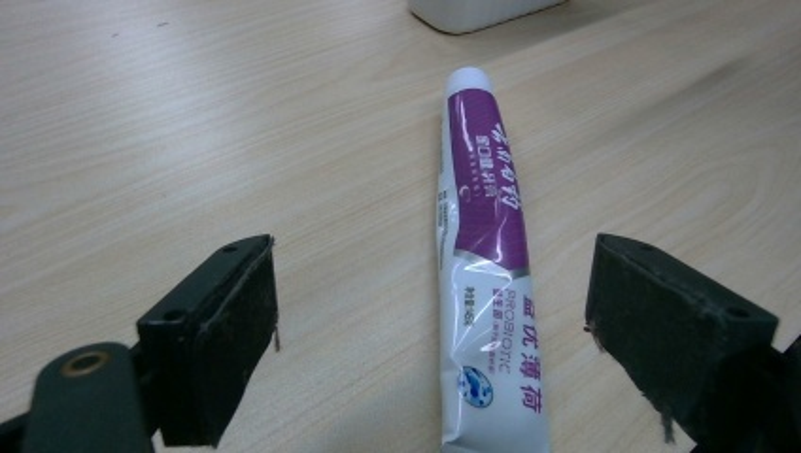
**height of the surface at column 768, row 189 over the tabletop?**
About 0.0 centimetres.

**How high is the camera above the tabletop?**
About 14.9 centimetres.

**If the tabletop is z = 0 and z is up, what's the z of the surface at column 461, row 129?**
About 2.3 centimetres.

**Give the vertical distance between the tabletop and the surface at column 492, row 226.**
About 2.4 centimetres.

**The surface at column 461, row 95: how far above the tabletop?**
About 2.6 centimetres.

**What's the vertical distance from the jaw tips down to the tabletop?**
About 5.6 centimetres.

